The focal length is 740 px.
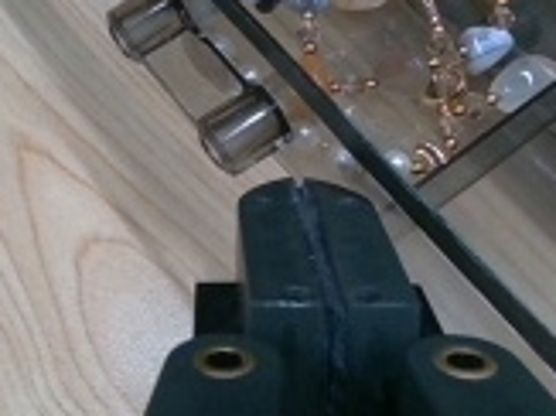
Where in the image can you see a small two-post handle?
(196, 83)

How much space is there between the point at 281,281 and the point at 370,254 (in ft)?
0.036

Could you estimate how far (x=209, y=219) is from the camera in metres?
0.155

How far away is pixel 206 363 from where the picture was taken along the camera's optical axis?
0.232 feet

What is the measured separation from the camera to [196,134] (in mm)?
164

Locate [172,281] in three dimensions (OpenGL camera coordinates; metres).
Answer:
(-0.021, -0.015, -0.149)

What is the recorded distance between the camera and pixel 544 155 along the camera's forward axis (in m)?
0.164

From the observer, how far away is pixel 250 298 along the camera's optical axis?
0.076m

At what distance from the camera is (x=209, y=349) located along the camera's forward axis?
0.236 feet

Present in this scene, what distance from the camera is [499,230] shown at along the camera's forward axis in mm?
156

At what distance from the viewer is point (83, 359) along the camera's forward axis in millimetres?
142

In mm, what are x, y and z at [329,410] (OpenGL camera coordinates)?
(5, -21, -77)
